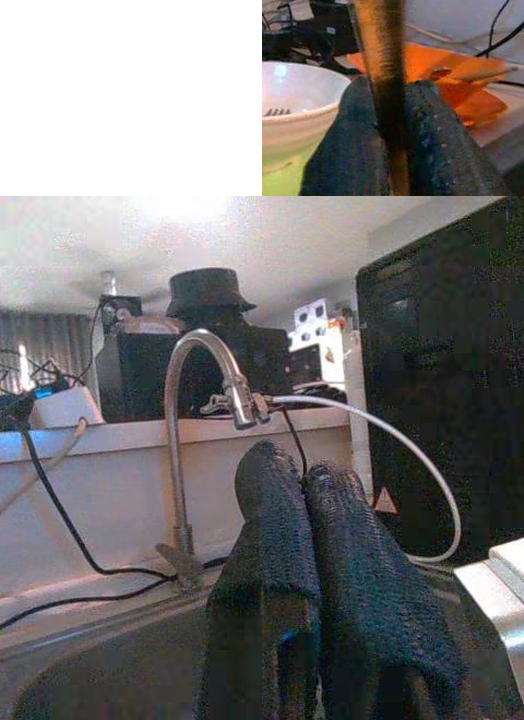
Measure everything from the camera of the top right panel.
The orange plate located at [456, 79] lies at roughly 35.7 cm from the camera.
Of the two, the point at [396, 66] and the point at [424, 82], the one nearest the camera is the point at [396, 66].
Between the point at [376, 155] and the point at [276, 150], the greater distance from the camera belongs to the point at [276, 150].
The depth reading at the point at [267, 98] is 32.5 cm.
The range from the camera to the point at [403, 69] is 7.4 cm.
